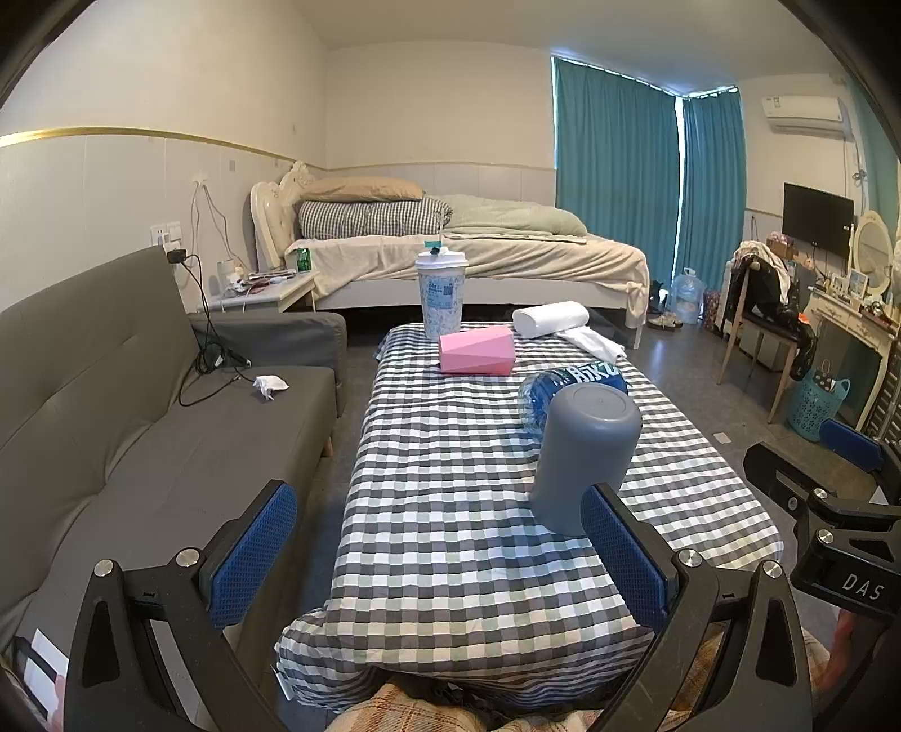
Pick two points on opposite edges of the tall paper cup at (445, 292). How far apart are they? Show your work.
Actual span ≈ 6.9 cm
Edge pixels: (421, 296), (462, 290)
Apparent span = √((462 - 421)² + (296 - 290)²) = 41 px
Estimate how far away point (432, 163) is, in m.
2.67
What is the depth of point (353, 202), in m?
1.71
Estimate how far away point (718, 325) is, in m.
2.16
